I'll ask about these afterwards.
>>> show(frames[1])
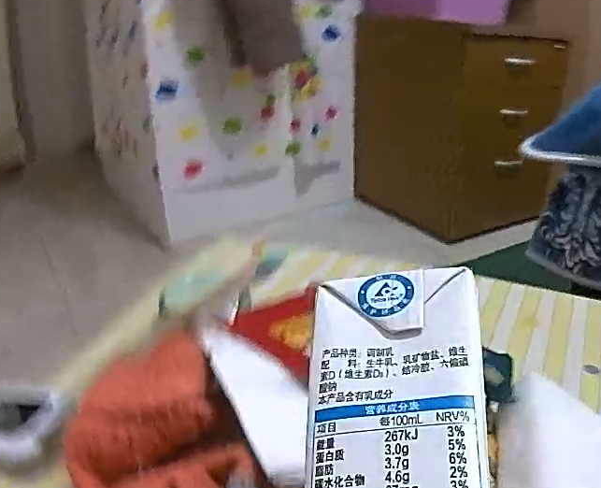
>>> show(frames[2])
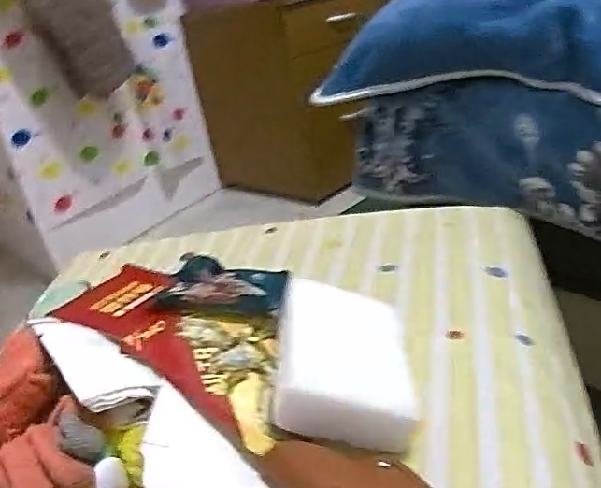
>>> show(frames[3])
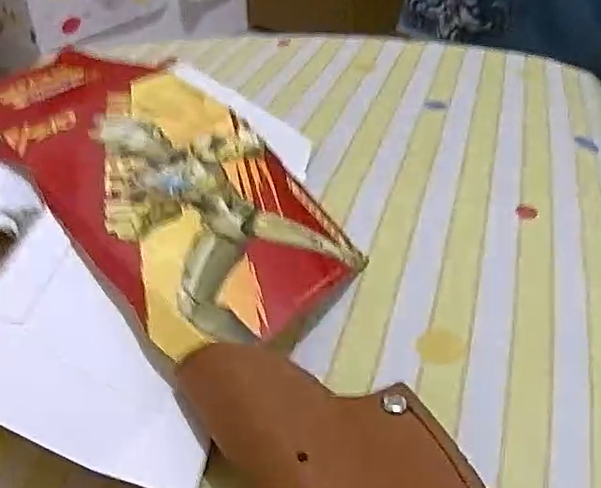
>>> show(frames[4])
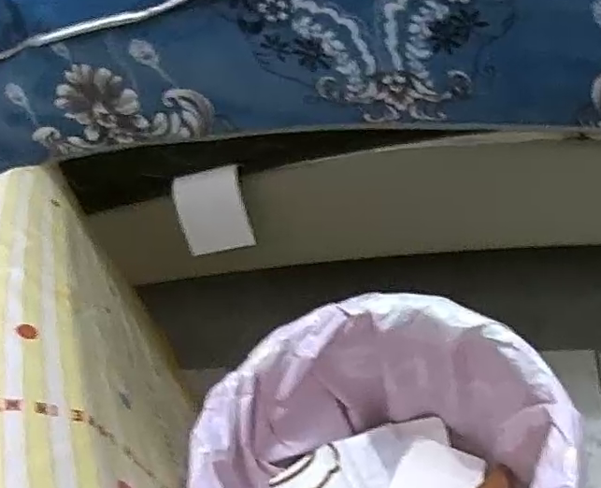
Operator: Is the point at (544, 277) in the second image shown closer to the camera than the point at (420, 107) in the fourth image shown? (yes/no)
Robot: Yes.
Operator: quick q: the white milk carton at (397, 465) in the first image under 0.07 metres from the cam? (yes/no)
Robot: No.
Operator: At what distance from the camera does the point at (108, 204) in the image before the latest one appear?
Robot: 0.17 metres.
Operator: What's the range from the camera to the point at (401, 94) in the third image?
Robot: 0.32 metres.
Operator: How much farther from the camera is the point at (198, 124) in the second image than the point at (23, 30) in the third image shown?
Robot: 0.43 metres.
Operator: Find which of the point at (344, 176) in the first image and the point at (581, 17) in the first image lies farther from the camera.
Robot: The point at (344, 176) in the first image.
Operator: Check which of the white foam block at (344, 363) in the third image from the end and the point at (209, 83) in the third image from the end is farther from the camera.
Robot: The point at (209, 83) in the third image from the end.
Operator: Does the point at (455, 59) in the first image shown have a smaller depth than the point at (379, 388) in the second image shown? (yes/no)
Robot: No.
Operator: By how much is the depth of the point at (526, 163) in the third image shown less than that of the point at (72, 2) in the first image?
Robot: 2.44 metres.
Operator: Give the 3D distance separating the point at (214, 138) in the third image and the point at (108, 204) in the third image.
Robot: 0.05 metres.
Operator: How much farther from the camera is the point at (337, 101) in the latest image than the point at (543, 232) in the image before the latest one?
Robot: 0.33 metres.
